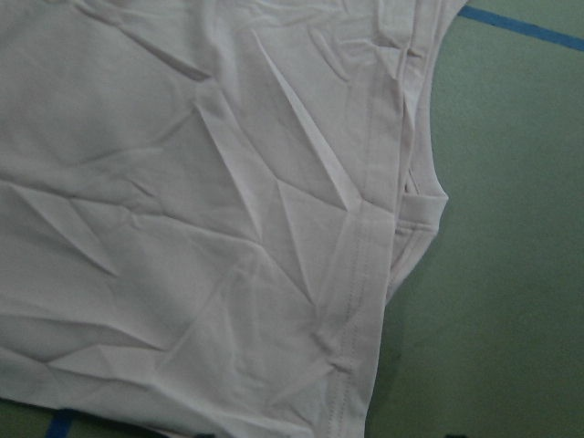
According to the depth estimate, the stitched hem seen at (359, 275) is 9.2 inches from the camera.
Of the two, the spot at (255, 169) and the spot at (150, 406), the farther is the spot at (255, 169).
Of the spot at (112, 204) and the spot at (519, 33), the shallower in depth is the spot at (112, 204).
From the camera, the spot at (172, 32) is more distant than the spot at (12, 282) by 1.8 inches.
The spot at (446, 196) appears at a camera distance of 9.8 inches.
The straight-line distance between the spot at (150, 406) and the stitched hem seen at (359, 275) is 5.0 inches.
